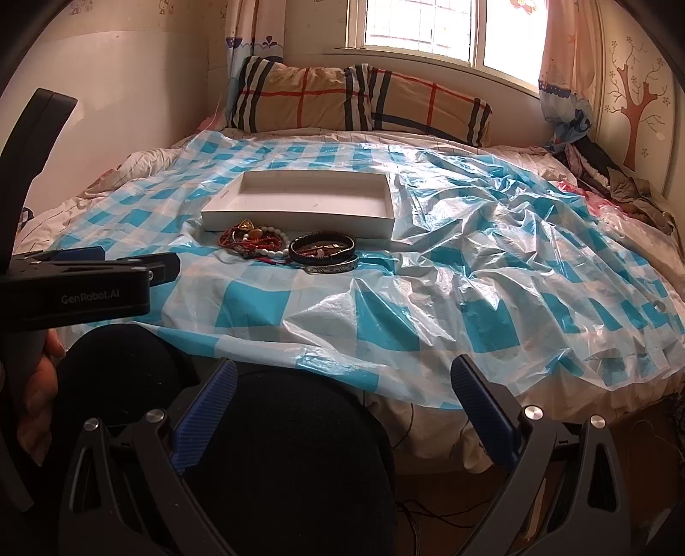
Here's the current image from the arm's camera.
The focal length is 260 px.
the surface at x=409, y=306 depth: 247 mm.
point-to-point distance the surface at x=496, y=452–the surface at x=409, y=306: 188 mm.
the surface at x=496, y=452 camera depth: 63 mm.
